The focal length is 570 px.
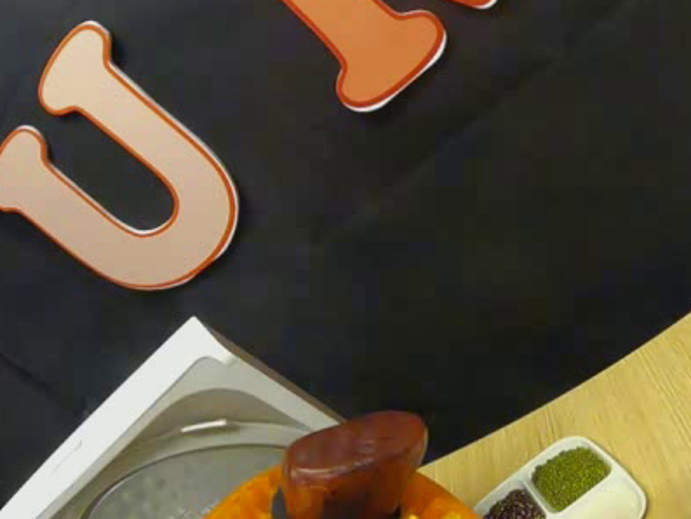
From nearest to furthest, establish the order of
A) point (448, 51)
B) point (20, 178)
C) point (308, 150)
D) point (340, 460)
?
point (340, 460)
point (448, 51)
point (308, 150)
point (20, 178)

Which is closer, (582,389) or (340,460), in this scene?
(340,460)

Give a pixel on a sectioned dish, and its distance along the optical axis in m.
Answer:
[568,497], 0.457 m

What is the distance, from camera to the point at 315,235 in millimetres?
608

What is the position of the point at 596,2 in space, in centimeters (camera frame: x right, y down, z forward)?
(23.8, -26.5, 43.2)

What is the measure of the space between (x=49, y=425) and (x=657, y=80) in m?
0.968

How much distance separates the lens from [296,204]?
23.22 inches

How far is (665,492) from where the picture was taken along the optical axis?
390mm

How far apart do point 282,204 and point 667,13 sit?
1.508ft

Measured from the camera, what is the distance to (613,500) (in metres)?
0.418

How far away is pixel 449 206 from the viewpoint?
567mm

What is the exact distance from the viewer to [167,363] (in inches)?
10.11

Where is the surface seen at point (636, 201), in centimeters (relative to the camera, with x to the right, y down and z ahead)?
(30.9, -6.4, 53.4)

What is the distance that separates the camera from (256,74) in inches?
20.34

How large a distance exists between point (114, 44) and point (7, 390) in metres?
0.628

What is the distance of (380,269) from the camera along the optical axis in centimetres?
62.0

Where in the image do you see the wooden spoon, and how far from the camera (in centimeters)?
[348, 469], 10.2 centimeters

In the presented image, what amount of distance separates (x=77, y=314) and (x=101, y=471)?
0.554m

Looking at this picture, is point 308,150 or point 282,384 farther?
point 308,150
